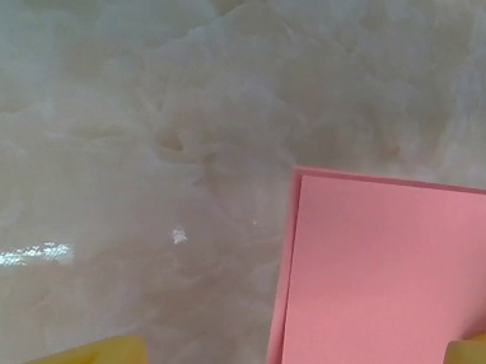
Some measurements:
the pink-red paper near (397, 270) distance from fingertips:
4cm
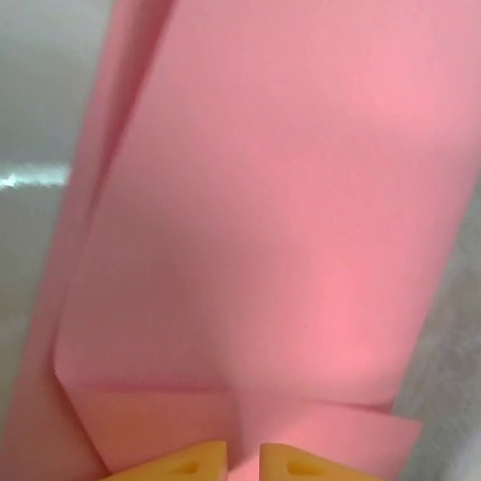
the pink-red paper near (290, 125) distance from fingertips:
6cm
